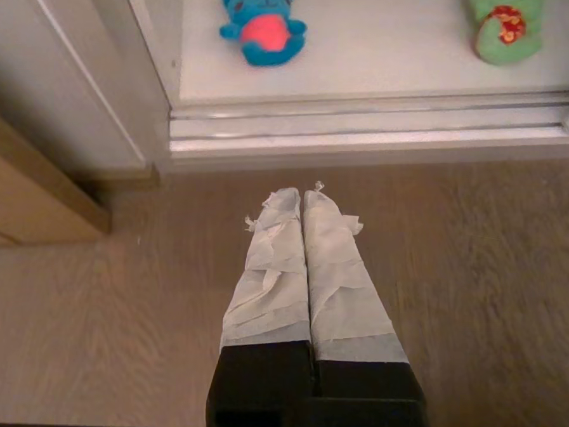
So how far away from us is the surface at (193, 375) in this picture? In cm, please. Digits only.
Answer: 65.7
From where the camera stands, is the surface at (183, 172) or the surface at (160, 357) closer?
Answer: surface at (160, 357)
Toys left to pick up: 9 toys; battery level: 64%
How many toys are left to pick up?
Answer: 9 toys
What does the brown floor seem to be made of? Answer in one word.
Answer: Wood
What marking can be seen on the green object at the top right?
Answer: A red and yellow patch
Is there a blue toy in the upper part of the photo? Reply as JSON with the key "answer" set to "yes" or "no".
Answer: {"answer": "yes"}
